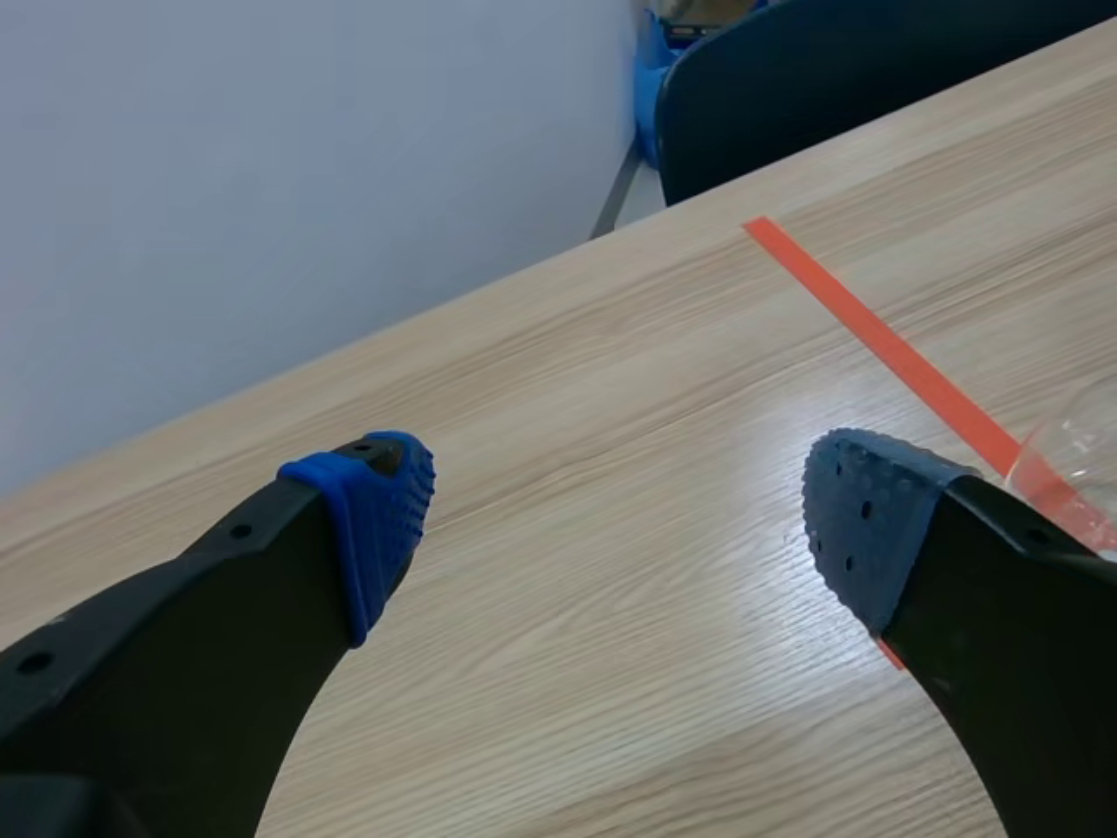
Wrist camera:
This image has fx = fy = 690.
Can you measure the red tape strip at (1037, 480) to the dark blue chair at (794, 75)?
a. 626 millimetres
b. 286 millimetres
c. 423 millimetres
c
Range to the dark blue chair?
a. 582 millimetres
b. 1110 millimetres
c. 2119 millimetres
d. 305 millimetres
a
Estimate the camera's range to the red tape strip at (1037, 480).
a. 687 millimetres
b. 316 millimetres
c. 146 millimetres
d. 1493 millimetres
b
